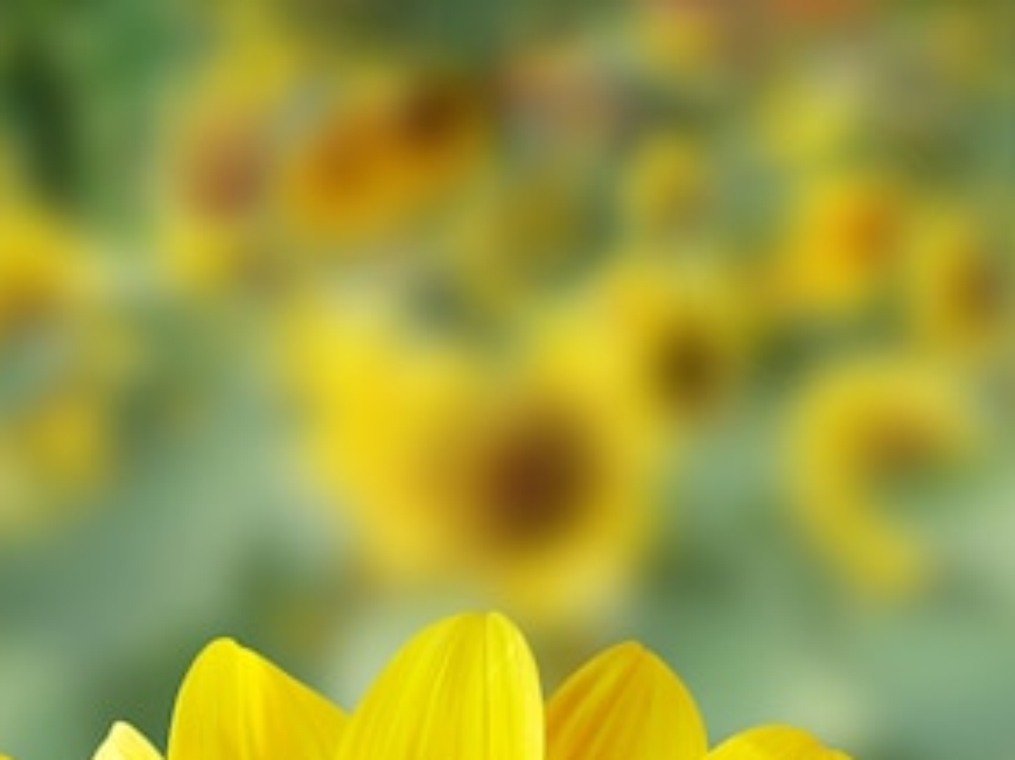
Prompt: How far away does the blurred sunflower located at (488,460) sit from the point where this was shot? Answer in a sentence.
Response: The blurred sunflower located at (488,460) sits about 1.92 m away.

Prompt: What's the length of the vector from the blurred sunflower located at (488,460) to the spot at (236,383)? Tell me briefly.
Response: approx 0.15 m

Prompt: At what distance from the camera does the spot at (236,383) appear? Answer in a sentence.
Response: The camera is 2.01 m from the spot at (236,383).

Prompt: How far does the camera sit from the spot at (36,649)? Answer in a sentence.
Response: That's 1.90 m.

